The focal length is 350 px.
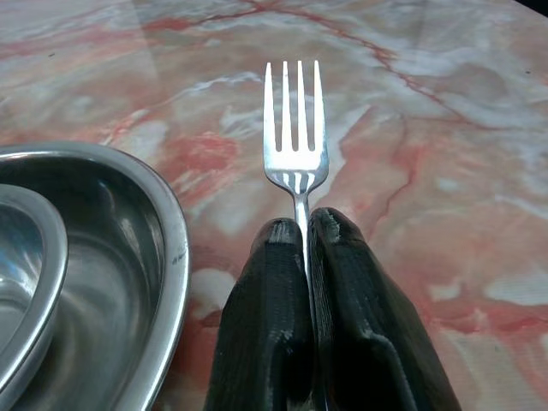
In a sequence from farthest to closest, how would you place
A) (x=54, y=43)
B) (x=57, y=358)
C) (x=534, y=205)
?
1. (x=54, y=43)
2. (x=534, y=205)
3. (x=57, y=358)

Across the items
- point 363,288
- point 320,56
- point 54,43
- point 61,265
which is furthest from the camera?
point 54,43

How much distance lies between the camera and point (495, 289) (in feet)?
0.491

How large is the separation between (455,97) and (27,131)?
33.6 cm

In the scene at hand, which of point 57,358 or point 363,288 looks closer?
point 363,288

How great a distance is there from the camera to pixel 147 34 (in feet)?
1.360

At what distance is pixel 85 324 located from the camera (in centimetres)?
14.6

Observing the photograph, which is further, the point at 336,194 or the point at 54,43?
the point at 54,43

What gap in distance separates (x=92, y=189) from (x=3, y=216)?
0.115 feet

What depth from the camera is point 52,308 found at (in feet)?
0.356

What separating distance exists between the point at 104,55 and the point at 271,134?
32.6cm

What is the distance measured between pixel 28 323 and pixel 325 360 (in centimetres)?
9.3

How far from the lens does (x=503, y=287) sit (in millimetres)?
150

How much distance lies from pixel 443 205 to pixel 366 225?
0.045 meters

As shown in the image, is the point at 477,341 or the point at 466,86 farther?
the point at 466,86

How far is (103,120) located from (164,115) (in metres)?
0.050

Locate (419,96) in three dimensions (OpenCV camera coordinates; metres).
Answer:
(0.114, -0.086, 0.270)

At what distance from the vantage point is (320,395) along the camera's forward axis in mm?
70

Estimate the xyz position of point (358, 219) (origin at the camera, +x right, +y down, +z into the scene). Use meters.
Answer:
(0.044, 0.008, 0.184)

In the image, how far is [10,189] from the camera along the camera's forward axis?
0.140m

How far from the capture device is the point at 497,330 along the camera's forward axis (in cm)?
13.7

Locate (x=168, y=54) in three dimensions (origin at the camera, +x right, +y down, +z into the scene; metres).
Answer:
(-0.113, -0.159, 0.364)

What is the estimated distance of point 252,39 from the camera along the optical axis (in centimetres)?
37.8
